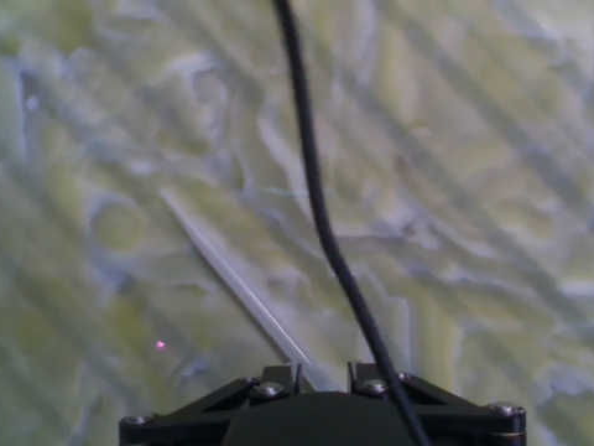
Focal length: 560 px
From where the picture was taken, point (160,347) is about 0.303 m away.
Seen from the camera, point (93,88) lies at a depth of 0.300 m.
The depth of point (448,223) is 0.278 m.
